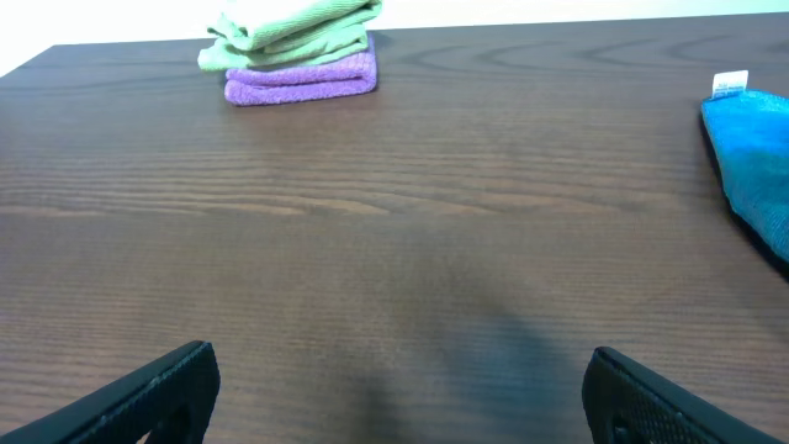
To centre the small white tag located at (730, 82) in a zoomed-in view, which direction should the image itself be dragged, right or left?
Left
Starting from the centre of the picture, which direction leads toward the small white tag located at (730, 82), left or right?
Right
